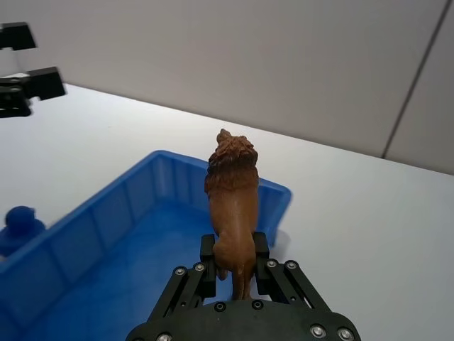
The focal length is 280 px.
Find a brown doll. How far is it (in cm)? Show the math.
Location: (232, 185)
Opposite edges: (231, 135), (231, 271)
Size in pixels = 271 - 135 = 136 px
True size: about 7.9 cm
Depth = focal length * true size / size in pixels = 280 * 7.9 / 136 = 16.3 cm
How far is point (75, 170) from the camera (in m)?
0.437
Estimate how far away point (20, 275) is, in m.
0.221
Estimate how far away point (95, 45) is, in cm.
63.7
